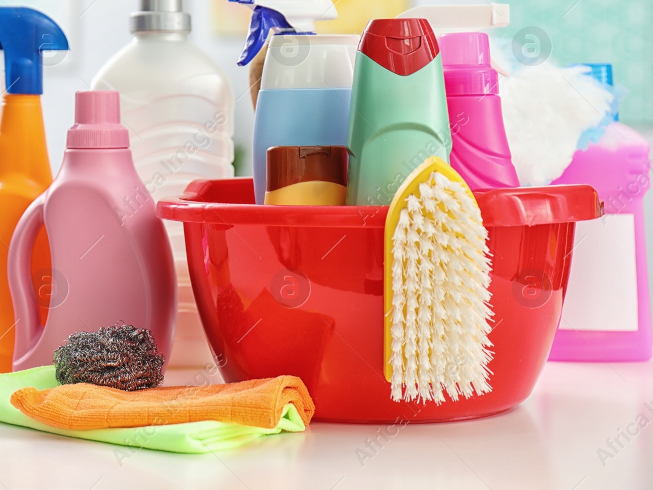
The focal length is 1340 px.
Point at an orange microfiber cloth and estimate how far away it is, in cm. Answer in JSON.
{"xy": [166, 405], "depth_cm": 86.3}
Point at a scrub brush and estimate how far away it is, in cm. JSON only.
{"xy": [437, 288], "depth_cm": 84.2}
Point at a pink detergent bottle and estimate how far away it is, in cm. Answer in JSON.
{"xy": [93, 243], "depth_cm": 98.0}
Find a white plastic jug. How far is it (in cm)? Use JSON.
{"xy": [173, 130], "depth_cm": 109.0}
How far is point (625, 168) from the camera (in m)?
1.074
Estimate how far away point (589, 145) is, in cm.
107.9
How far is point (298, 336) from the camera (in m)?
0.897
